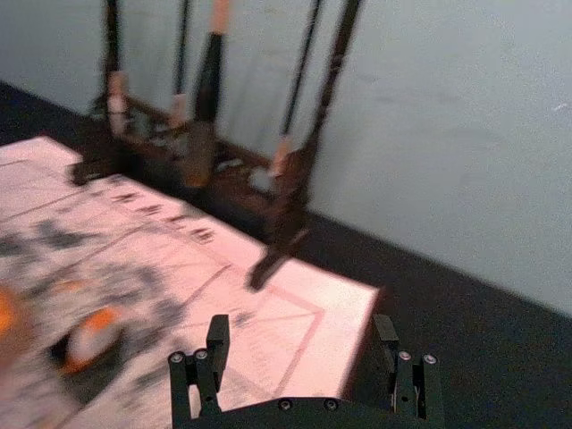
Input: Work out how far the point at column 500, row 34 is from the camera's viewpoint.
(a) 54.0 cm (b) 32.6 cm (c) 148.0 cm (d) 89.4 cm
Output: b
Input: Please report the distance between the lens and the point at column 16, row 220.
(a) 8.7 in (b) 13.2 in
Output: b
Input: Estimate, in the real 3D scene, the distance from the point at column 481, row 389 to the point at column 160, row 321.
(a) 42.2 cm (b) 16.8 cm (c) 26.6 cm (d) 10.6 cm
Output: c
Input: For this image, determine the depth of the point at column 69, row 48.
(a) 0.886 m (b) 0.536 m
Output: b
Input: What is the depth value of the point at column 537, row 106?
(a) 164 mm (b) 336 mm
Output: b
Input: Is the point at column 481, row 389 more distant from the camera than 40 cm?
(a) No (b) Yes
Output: a
